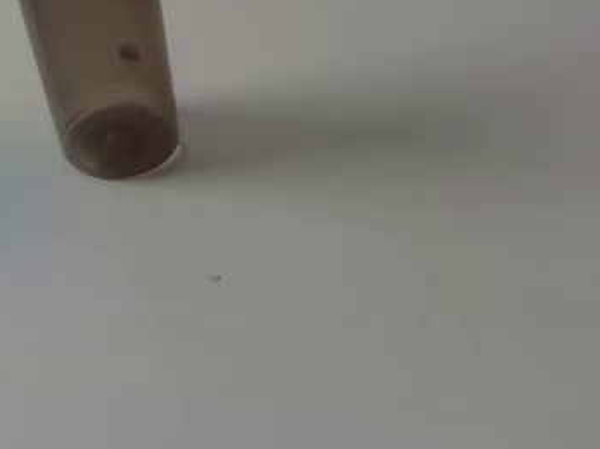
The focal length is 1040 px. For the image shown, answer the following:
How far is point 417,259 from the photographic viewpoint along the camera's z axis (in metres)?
0.455

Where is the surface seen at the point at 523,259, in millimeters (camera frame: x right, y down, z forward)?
(98, 16, 457)

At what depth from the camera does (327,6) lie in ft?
2.015

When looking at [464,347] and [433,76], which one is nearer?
[464,347]

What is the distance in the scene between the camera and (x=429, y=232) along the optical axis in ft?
1.547

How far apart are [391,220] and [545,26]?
0.600ft

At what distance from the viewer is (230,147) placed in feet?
1.713

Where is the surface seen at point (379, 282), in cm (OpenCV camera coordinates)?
(3.4, 2.5, 44.1)

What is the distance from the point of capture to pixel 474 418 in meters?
0.383

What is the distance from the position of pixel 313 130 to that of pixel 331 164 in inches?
1.21

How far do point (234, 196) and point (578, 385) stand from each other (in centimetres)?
18.3

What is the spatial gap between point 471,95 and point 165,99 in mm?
166

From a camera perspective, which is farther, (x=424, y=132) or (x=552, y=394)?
(x=424, y=132)

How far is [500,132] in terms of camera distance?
0.528 metres

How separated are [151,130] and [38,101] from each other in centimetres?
9.6

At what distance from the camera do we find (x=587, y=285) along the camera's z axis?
44.3cm

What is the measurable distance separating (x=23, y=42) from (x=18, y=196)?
13.2 centimetres

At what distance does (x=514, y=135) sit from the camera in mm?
526

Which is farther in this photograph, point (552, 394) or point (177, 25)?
point (177, 25)

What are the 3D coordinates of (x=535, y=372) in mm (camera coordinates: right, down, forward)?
(91, 58, 402)

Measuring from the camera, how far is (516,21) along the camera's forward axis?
0.593 m
